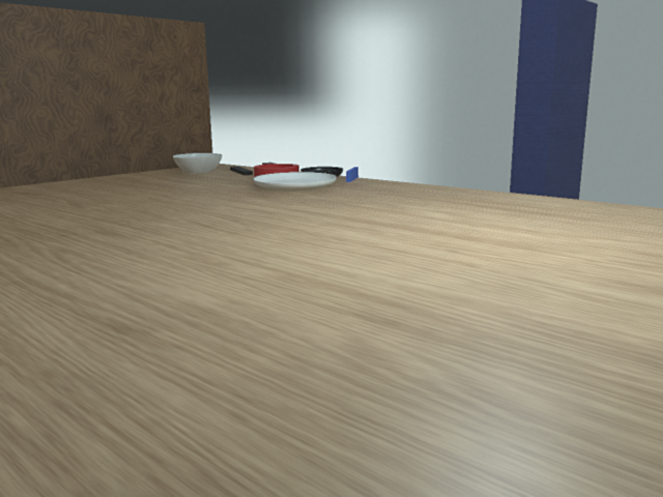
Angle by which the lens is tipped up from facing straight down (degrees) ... 75
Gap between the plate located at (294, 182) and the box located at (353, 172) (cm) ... 3.0
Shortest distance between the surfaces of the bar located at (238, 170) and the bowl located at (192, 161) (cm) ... 2.6
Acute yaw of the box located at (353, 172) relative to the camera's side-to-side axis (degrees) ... 75
